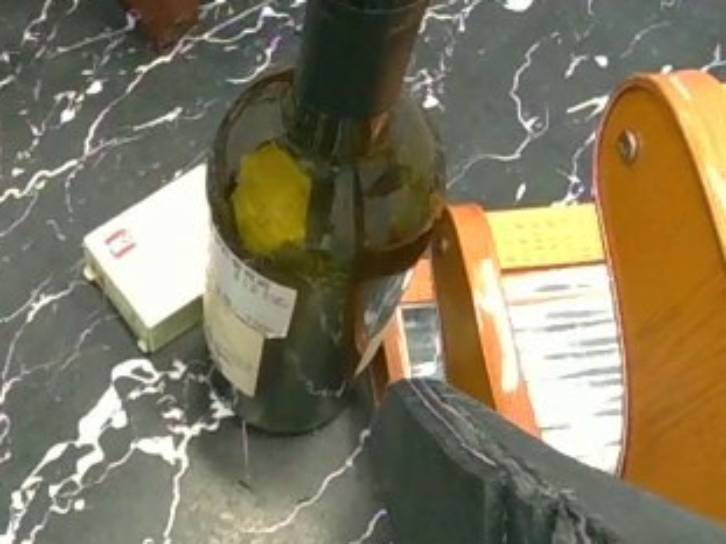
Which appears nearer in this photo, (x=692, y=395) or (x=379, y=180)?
(x=692, y=395)

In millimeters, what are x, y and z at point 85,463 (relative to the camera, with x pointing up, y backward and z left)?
(-89, -452, 128)

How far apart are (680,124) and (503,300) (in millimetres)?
132

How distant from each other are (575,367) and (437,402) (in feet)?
0.68

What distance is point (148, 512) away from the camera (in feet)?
1.47

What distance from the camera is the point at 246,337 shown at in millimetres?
365

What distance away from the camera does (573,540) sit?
93 millimetres

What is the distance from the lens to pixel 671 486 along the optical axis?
20.7 centimetres

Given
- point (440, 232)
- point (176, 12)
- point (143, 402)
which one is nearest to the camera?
point (440, 232)

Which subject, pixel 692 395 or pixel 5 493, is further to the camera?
pixel 5 493

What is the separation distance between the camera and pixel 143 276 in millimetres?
455

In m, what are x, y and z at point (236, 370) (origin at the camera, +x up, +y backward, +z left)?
(-0.040, -0.406, 0.052)

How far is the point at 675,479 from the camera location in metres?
0.20

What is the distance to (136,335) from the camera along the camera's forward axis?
0.48 metres

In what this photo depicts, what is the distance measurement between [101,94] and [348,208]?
282mm

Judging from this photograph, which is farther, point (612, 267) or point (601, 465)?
point (601, 465)

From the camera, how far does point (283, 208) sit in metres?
0.30

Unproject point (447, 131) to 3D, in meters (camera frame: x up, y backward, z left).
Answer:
(0.073, -0.551, -0.041)

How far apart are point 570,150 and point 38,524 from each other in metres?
0.33

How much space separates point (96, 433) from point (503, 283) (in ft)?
0.71

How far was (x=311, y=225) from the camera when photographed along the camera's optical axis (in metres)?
0.30

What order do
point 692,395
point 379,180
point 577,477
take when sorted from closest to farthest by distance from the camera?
point 577,477 → point 692,395 → point 379,180

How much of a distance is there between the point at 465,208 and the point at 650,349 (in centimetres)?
13.2
